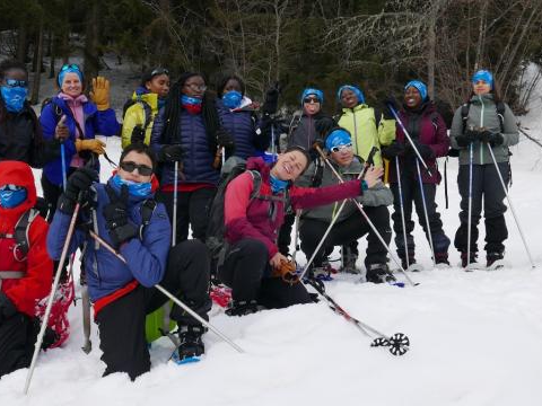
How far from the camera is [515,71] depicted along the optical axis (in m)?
17.7

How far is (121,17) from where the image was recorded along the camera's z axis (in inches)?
738

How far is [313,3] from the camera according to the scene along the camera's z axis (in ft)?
57.1

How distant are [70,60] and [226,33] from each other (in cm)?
1449

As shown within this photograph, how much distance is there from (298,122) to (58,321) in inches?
123

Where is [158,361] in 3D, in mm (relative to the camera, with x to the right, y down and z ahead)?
(-705, 995, 3677)

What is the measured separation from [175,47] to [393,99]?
13.4 m

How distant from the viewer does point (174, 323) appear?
3986 millimetres

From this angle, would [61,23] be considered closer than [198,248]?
No

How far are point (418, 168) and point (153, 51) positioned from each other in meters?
14.6

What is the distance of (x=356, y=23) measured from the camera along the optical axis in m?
16.9

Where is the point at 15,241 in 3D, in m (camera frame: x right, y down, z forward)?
(-1.69, 0.26, 3.85)

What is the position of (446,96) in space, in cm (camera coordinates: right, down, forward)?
(478, -291, 1613)

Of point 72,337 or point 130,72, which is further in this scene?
point 130,72

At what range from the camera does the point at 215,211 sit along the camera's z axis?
4450 millimetres

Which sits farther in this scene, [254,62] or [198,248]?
[254,62]

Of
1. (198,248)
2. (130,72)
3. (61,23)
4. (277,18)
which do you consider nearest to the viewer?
(198,248)

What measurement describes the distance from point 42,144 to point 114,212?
4.89ft

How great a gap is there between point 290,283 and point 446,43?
13388 mm

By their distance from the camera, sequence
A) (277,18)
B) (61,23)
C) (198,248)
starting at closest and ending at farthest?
(198,248)
(277,18)
(61,23)

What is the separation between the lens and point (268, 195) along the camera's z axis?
4.55 meters

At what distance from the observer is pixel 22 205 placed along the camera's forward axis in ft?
12.8

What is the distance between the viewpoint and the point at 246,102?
5.54 metres
